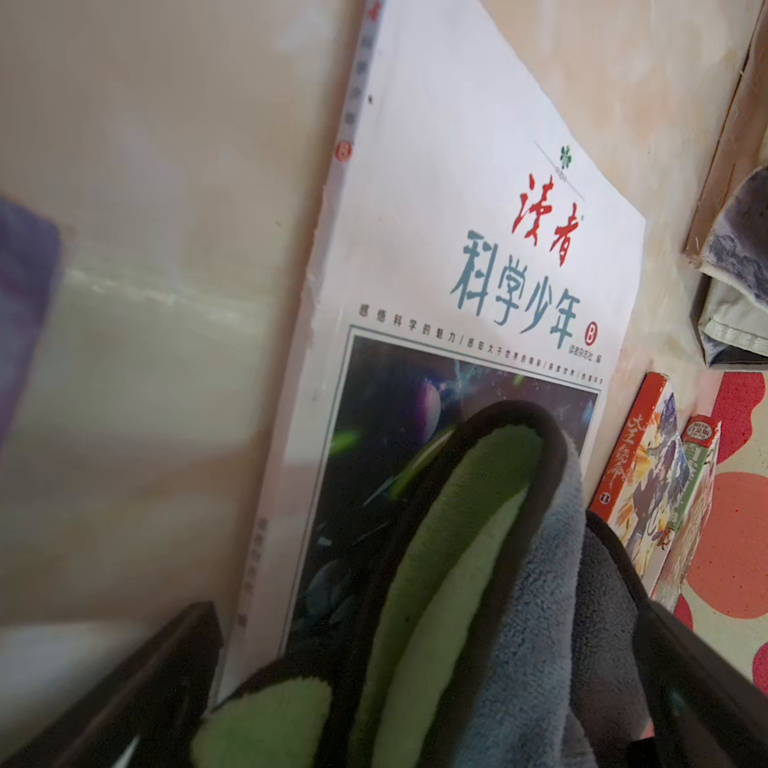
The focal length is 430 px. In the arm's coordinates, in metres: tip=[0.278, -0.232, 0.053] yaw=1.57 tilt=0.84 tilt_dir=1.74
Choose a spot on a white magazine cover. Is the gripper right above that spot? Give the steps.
White magazine cover: at (479, 254)
Spot straight below the gripper: (326, 538)
Error right in the image ≈ 0.066 m
Error up in the image ≈ 0.068 m
Image right, in the arm's axes = (cos(yaw), sin(yaw)) = (cos(1.57), sin(1.57)) = (0.001, 1.000)
Image up, in the arm's axes = (-sin(yaw), cos(yaw)) = (-1.000, 0.001)
Move = error right * image right + error up * image up = 0.066 * (0.001, 1.000) + 0.068 * (-1.000, 0.001) = (-0.068, 0.066) m
Goal = tip + move = (0.278, -0.232) + (-0.068, 0.066) = (0.210, -0.166) m
Distance to move = sqrt((-0.068)^2 + 0.066^2) = 0.095 m
Lined up (within 0.02 m)? 0.095 >= 0.02, so no
